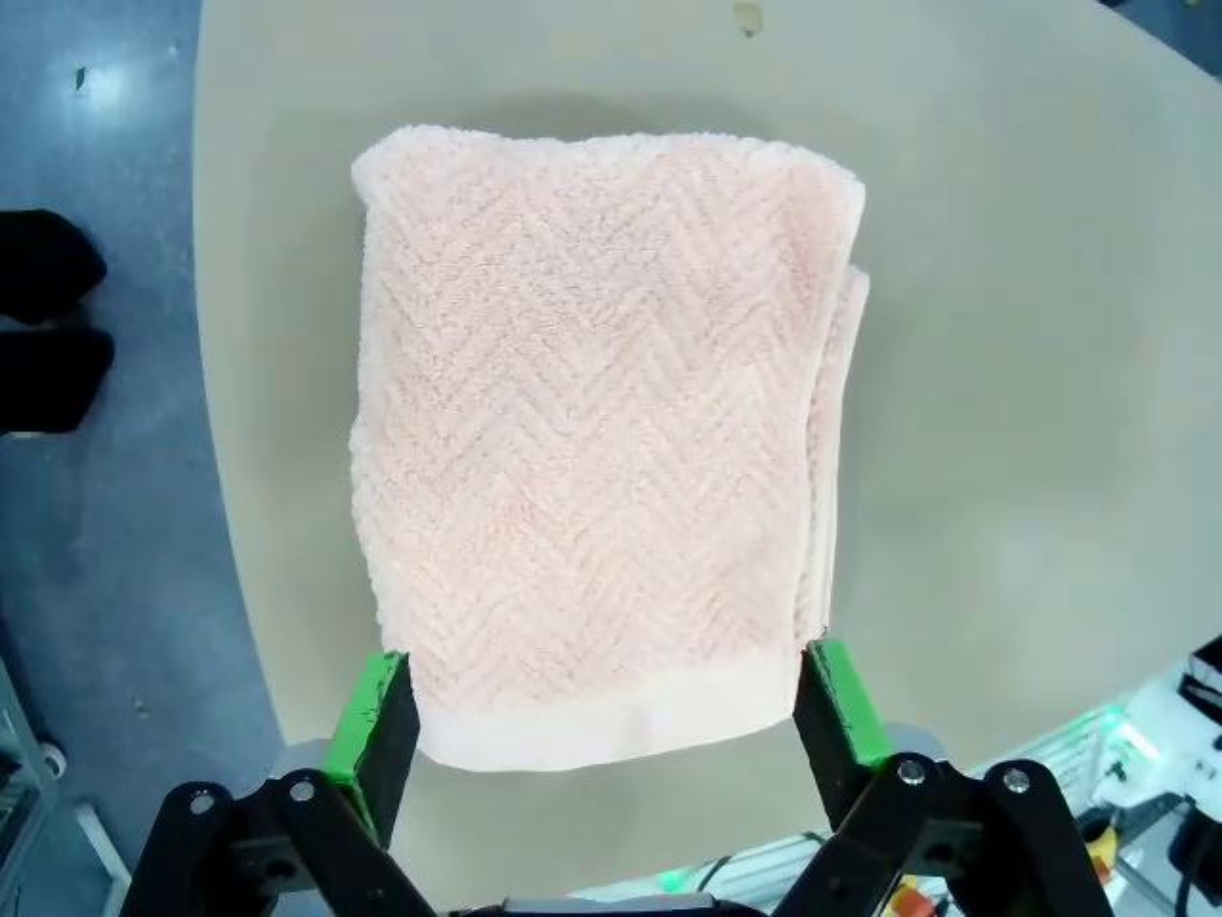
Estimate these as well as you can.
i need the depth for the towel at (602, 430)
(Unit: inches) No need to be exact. Approx. 10 in
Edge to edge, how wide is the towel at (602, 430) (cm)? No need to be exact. Approx. 19 cm
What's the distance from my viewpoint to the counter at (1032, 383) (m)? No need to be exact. Approx. 0.38 m
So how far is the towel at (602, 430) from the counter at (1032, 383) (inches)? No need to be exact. Approx. 12 in
